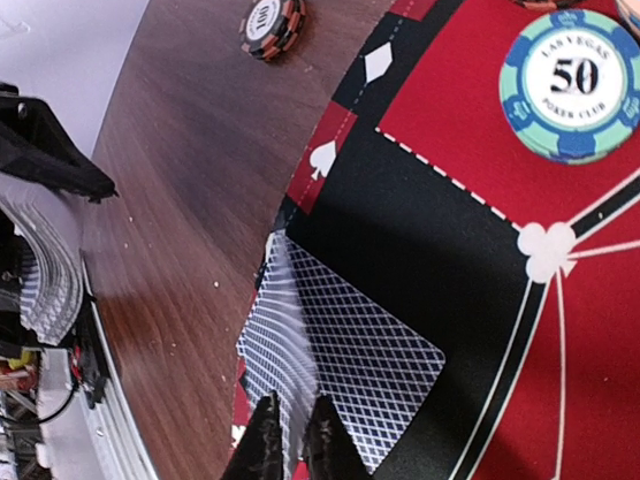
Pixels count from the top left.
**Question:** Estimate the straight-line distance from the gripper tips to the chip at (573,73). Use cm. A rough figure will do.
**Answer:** The chip at (573,73) is 11 centimetres away.

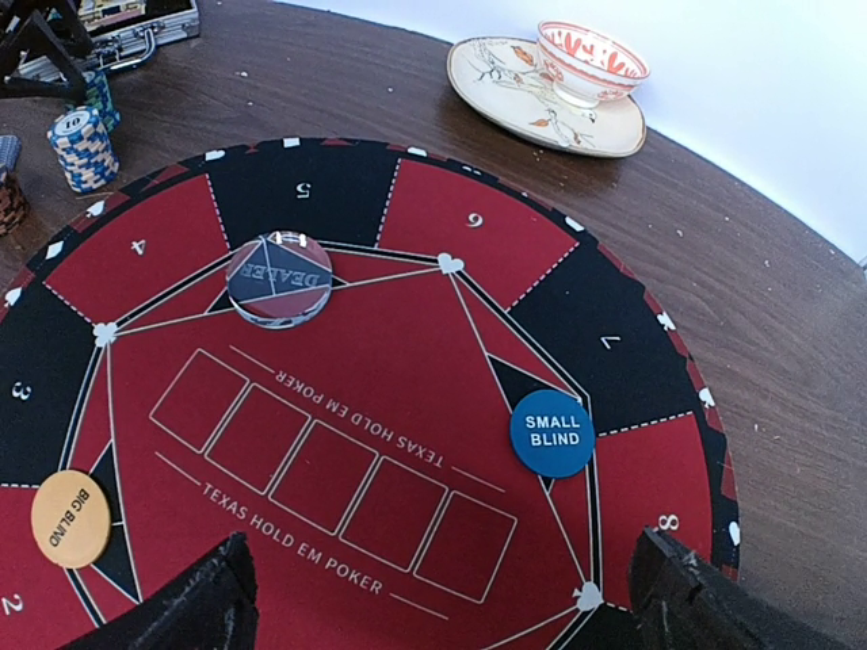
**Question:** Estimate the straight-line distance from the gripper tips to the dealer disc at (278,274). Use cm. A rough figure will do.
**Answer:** The dealer disc at (278,274) is 19 centimetres away.

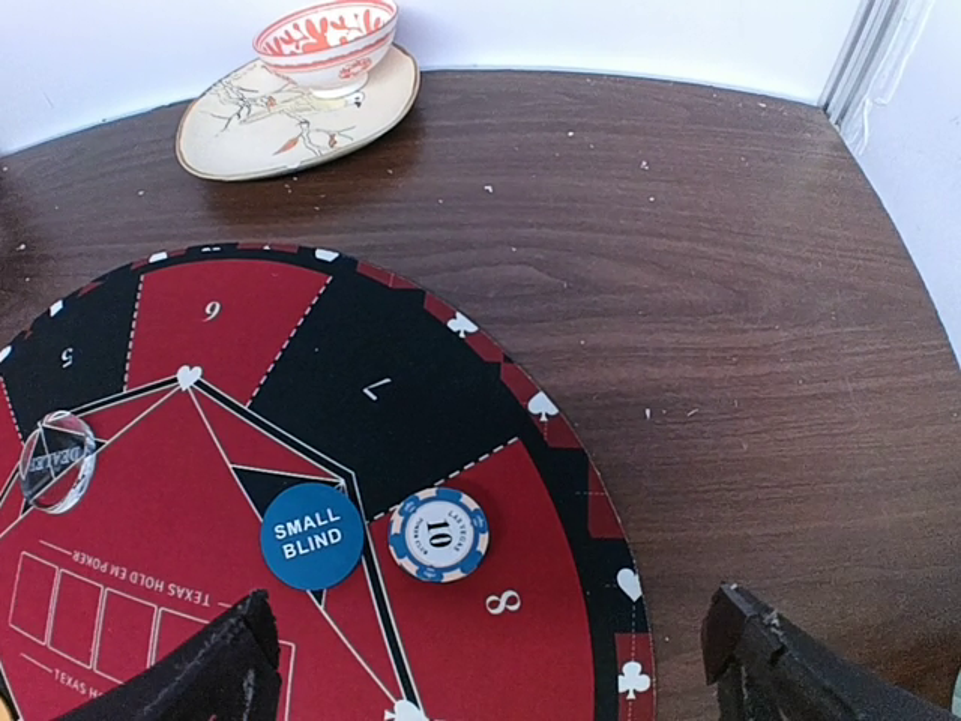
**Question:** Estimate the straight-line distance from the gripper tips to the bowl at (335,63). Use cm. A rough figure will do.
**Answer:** The bowl at (335,63) is 35 centimetres away.

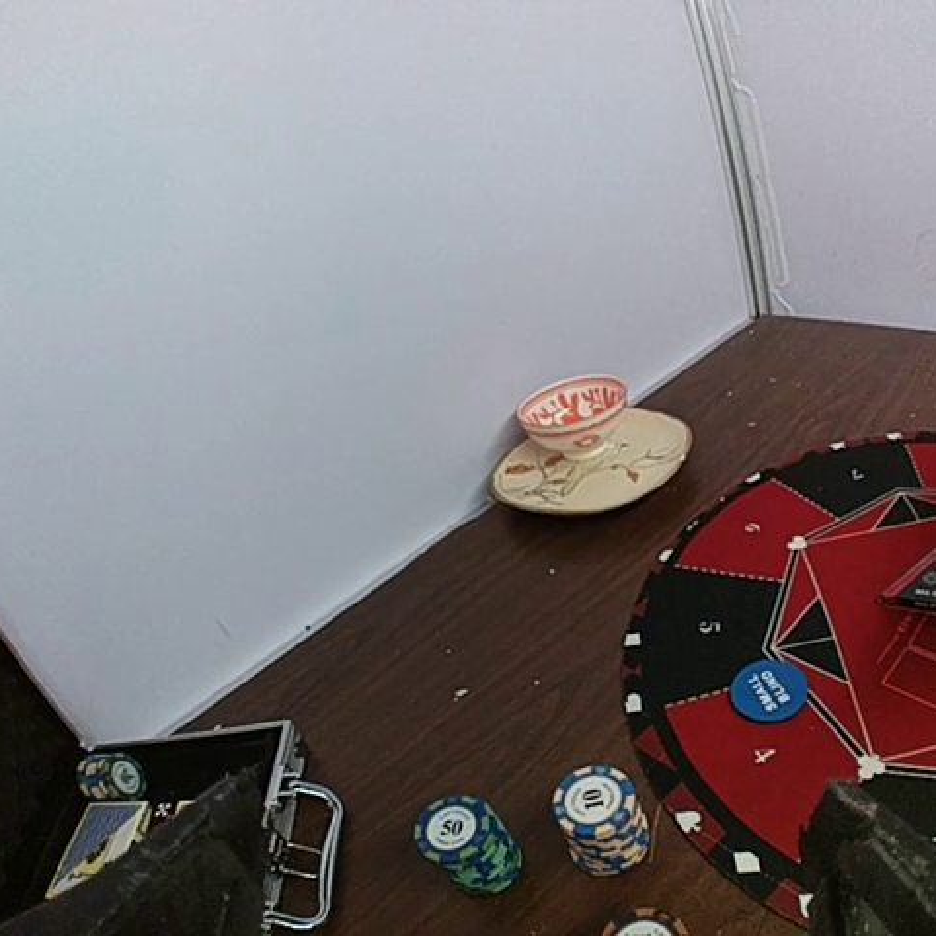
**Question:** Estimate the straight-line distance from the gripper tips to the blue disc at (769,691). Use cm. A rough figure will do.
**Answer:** The blue disc at (769,691) is 32 centimetres away.

